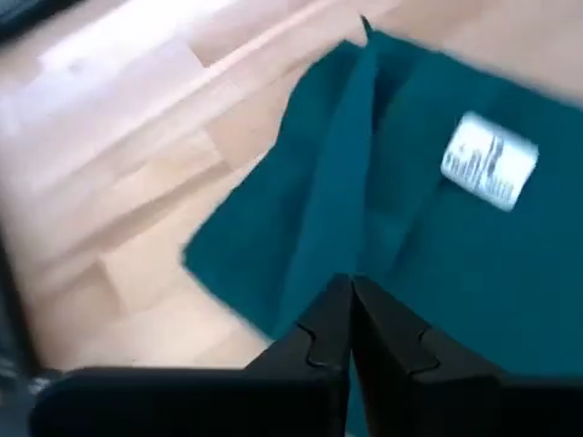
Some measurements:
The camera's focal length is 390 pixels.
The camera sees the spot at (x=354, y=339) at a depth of 0.087m.
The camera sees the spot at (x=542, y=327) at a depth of 0.205m.
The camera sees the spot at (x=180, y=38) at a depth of 0.330m.
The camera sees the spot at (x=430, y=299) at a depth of 0.222m.
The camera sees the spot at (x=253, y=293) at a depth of 0.242m.
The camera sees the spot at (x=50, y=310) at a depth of 0.268m.
